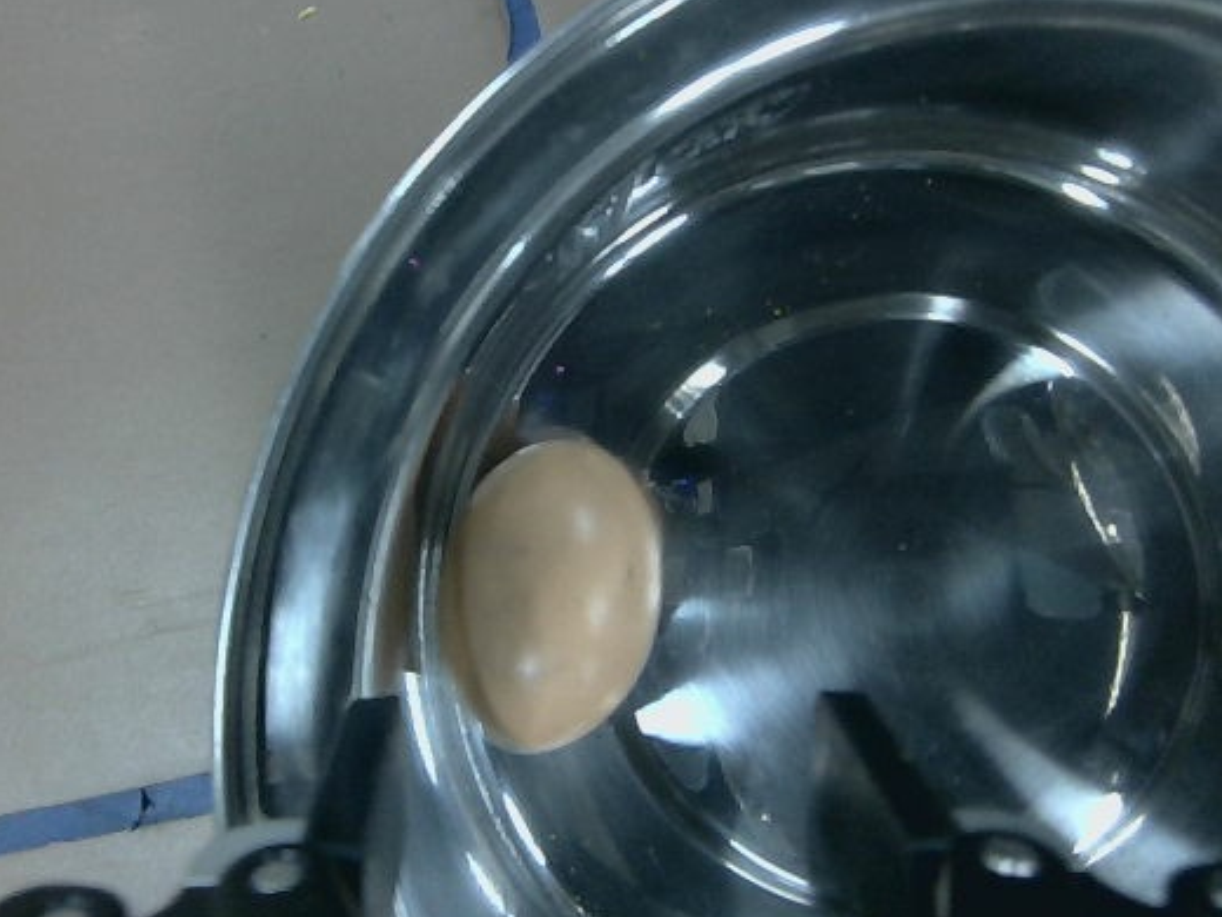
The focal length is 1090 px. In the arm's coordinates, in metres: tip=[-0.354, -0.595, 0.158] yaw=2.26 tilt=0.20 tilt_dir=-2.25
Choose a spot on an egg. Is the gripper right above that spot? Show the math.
Egg: at (548, 603)
Spot straight below the gripper: (595, 677)
Gap right in the image ≈ -0.009 m
Gap up in the image ≈ 0.016 m
Image right, in the arm's axes = (cos(yaw), sin(yaw)) = (cos(2.26), sin(2.26)) = (-0.636, 0.772)
Image up, in the arm's axes = (-sin(yaw), cos(yaw)) = (-0.772, -0.636)
Move = gap right × image right + gap up × image up = -0.009 × (-0.636, 0.772) + 0.016 × (-0.772, -0.636) = (-0.007, -0.017) m
Target = tip + move = (-0.354, -0.595) + (-0.007, -0.017) = (-0.361, -0.612) m
Distance to move = √((-0.007)² + (-0.017)²) = 0.018 m
Lined up (within 0.02 m)? 0.018 < 0.02, so yes
